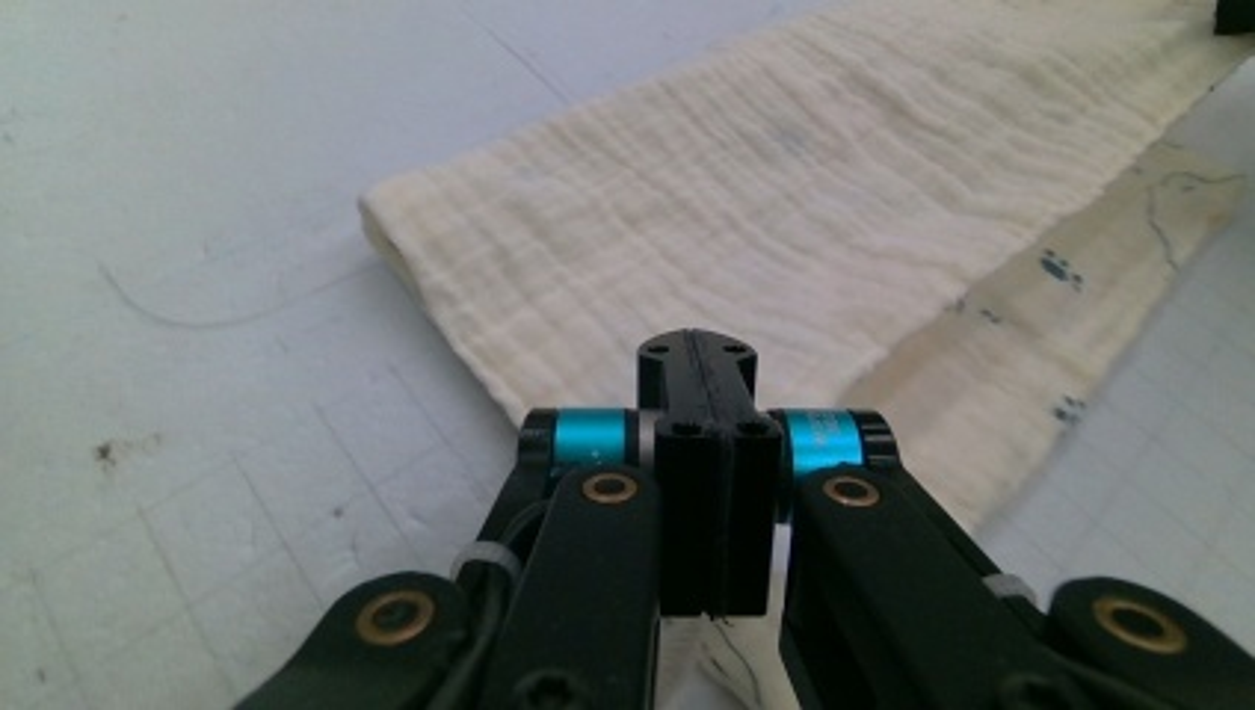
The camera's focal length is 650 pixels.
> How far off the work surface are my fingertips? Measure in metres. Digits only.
0.048
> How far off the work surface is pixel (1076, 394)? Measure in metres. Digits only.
0.000
